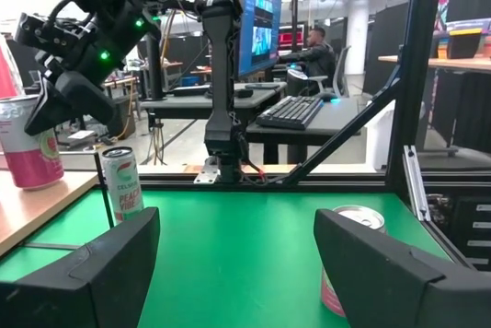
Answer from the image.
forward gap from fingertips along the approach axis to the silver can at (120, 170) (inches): 15.0
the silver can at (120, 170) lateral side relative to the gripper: left
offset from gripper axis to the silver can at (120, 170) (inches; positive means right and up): (-6.5, -4.8)
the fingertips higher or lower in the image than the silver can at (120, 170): lower
